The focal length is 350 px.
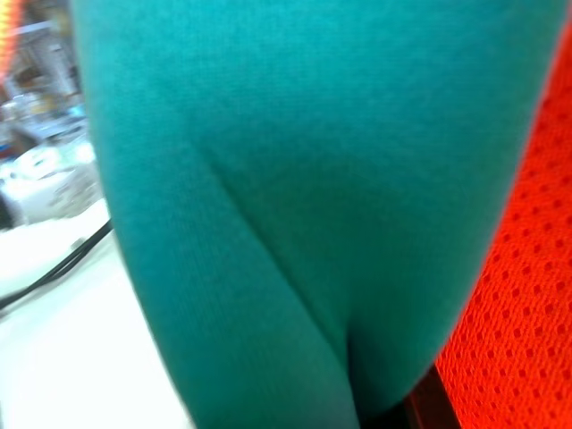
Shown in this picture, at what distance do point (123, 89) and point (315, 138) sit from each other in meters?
0.028

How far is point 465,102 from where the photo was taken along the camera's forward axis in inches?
1.94

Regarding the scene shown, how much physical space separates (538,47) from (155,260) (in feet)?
0.207

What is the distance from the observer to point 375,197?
0.054 metres

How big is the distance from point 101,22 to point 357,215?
45mm

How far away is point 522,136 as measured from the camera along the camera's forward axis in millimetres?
54

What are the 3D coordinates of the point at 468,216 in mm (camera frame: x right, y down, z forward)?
(30, 0, 56)

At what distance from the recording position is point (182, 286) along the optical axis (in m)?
0.054

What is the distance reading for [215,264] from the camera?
0.053 meters

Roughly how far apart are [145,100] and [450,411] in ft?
0.237

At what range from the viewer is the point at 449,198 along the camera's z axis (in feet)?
0.176

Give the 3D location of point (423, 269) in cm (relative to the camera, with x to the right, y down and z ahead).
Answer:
(2.3, 0.9, 5.8)

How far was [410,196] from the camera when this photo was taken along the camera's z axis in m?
0.053

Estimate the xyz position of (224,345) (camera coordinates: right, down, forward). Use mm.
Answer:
(-9, 20, 55)

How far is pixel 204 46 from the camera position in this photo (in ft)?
0.156

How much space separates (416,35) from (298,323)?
0.046m

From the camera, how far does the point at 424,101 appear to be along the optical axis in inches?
1.94
